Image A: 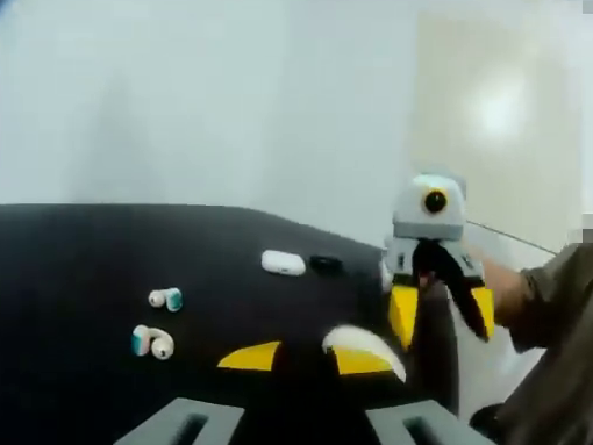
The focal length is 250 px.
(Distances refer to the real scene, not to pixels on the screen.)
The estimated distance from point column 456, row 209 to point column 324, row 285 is 18.5 cm.
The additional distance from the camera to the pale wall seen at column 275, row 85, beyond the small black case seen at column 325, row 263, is 44.1 cm.
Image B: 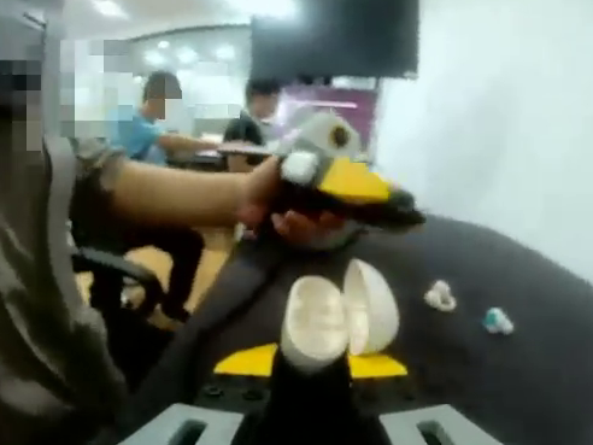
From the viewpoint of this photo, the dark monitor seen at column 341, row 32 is 61.4 cm away.
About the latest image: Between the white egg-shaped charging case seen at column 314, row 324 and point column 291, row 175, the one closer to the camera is the white egg-shaped charging case seen at column 314, row 324.
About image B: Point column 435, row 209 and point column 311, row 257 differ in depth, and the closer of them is point column 311, row 257.
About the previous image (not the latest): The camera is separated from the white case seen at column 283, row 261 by 31.9 cm.
